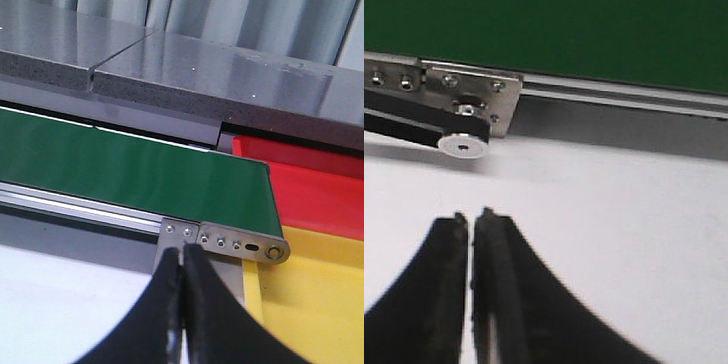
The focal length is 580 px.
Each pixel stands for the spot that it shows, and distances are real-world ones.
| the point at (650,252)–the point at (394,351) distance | 28 centimeters |
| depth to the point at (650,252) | 34 centimeters |
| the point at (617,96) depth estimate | 30 centimeters |
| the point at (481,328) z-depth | 11 centimeters |
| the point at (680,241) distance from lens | 34 centimeters |
